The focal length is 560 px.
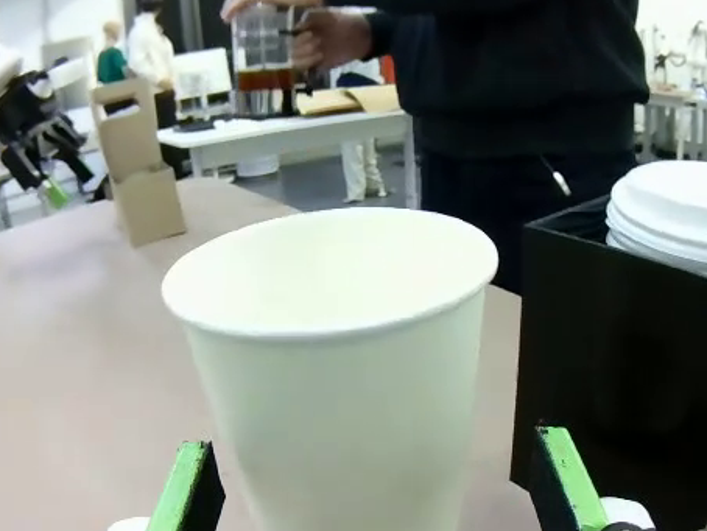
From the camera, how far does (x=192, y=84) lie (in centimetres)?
509.0

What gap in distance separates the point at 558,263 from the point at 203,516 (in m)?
0.167

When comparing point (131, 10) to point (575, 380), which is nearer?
point (575, 380)

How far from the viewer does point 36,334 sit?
1.681 feet

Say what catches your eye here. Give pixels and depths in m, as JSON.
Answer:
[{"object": "cup", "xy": [334, 388], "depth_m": 0.119}, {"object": "black lid box", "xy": [643, 371], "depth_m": 0.196}]

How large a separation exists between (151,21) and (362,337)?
186.99 inches

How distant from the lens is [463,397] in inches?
5.53

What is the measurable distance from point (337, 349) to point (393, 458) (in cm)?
3.6

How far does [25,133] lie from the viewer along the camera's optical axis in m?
0.614

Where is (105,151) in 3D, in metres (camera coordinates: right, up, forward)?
(-0.365, 0.172, 0.773)

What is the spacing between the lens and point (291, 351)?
0.376ft

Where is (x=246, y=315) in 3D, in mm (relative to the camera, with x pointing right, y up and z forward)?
(-33, -15, 171)

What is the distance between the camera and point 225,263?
167 millimetres

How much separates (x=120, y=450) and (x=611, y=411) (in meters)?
0.289

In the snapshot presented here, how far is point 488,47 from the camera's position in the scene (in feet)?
1.896

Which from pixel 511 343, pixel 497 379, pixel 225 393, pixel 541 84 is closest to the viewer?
pixel 225 393

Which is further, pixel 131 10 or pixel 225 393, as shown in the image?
pixel 131 10

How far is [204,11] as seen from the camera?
6.092 meters
